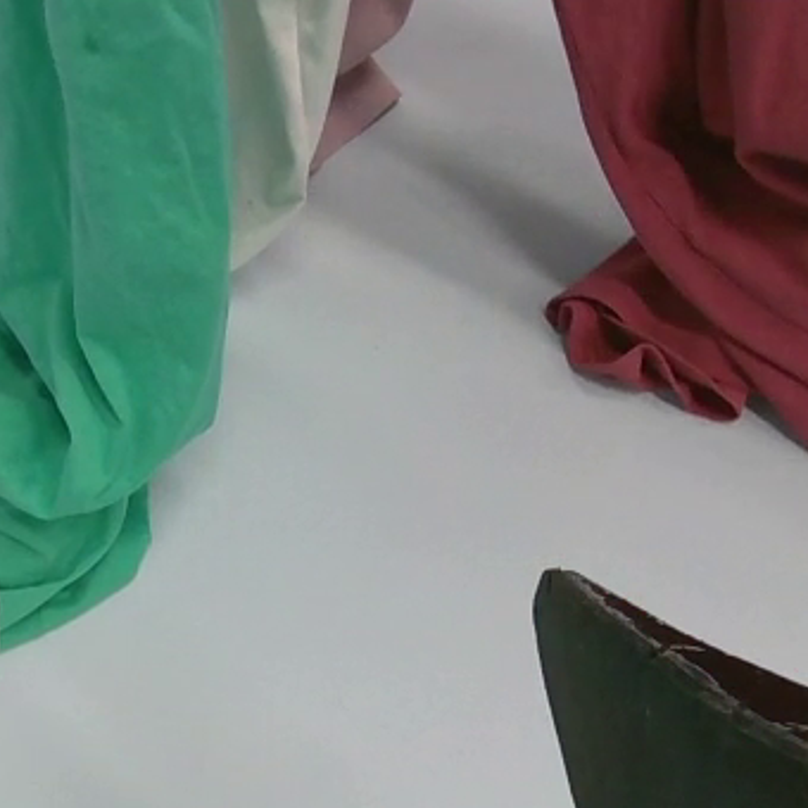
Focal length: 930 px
How far does the long green garment located at 36,424 sit to either side of the jaws, in inches? -> The lateral move that lines the hand up with the long green garment located at 36,424 is 3.8 inches left.
How far is the long green garment located at 36,424 in front of your fingers, counting only the direction they point, in inches? -> Only counting the approach direction, the long green garment located at 36,424 is forward of the fingertip plane by 7.3 inches.
